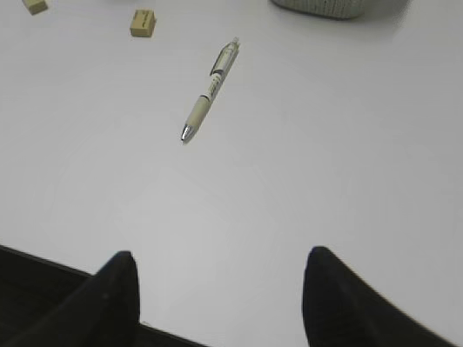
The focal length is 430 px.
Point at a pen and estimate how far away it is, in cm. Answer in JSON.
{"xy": [230, 51], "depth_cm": 45.3}
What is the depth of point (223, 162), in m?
0.390
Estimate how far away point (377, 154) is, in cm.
38.7
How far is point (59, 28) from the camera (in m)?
0.493
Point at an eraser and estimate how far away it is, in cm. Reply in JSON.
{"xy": [143, 23], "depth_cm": 47.5}
